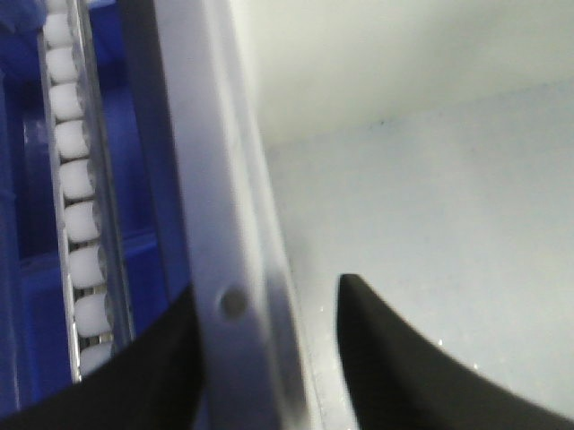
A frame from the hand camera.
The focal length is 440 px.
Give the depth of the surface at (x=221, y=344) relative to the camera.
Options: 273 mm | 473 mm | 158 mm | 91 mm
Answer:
91 mm
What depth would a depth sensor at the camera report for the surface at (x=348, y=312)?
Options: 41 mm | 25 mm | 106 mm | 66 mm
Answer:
106 mm
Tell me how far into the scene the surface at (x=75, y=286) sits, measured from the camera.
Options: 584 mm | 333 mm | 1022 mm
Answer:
333 mm
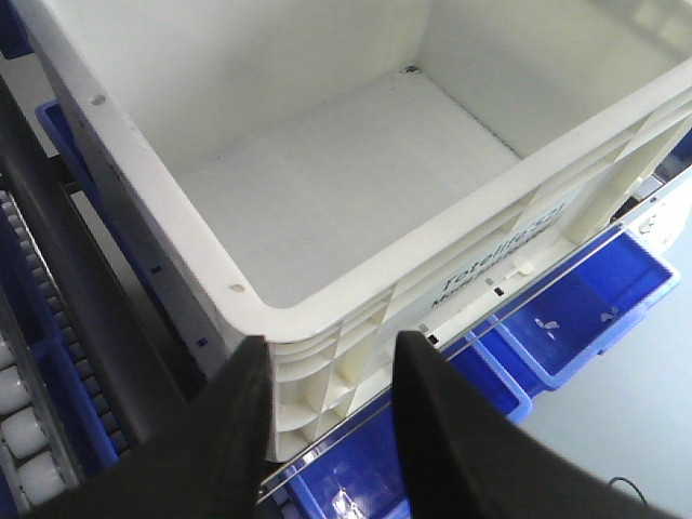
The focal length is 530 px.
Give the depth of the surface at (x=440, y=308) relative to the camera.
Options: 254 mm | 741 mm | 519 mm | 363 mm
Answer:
363 mm
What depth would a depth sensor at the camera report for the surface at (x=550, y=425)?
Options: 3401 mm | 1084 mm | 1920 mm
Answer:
1084 mm
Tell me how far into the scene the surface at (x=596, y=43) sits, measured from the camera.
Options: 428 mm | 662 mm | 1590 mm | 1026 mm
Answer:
428 mm
